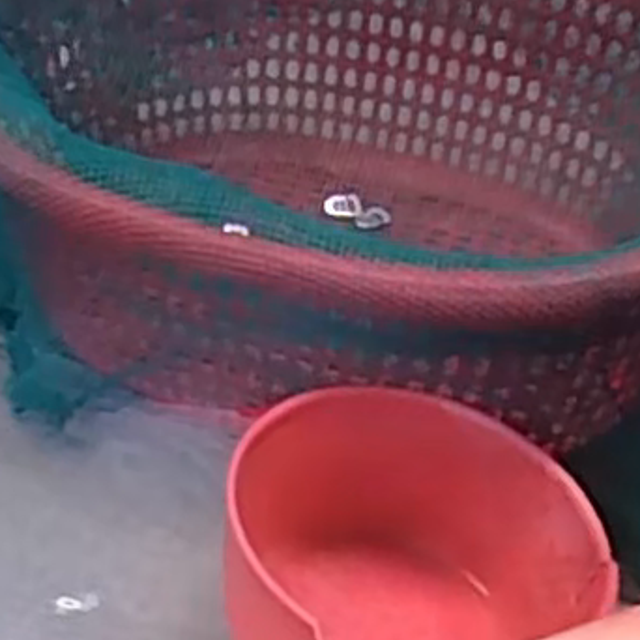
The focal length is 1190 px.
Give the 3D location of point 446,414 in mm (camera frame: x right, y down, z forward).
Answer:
(68, 52, 652)

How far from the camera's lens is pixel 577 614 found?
0.59 metres

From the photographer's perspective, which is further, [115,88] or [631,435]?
[115,88]

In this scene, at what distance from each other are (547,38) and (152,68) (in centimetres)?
29.2

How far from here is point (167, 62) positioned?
934 mm

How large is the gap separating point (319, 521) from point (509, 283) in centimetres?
17.6

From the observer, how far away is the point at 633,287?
0.59 meters

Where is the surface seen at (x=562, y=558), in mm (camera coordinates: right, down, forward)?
(123, 123, 618)

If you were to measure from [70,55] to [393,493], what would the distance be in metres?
0.42

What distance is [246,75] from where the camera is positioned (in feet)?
3.16

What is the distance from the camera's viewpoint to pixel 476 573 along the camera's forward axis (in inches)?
26.18

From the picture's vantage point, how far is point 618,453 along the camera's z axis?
0.76m

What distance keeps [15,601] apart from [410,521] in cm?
22.6

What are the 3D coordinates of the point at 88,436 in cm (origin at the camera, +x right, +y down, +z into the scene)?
(-14.3, 7.2, 72.9)

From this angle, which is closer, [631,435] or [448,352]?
[448,352]

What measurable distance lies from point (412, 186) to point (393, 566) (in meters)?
0.38

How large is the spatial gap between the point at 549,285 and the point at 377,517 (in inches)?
6.72

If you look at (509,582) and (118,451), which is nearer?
(509,582)

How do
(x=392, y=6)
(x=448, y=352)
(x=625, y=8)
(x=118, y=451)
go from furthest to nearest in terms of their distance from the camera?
(x=392, y=6) > (x=625, y=8) > (x=118, y=451) > (x=448, y=352)

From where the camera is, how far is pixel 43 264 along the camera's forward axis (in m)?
0.67

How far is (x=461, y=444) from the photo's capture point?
2.148 ft

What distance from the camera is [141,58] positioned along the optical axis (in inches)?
35.96

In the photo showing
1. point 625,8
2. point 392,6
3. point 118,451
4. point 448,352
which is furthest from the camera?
point 392,6
